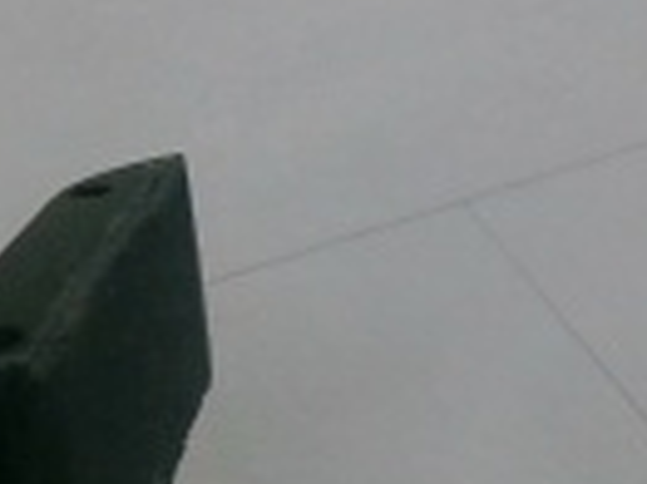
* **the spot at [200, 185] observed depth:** 20.8 centimeters
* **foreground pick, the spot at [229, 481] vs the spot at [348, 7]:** The spot at [229, 481]
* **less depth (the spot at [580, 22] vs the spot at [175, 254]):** The spot at [175, 254]
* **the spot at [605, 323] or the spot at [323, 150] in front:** The spot at [605, 323]
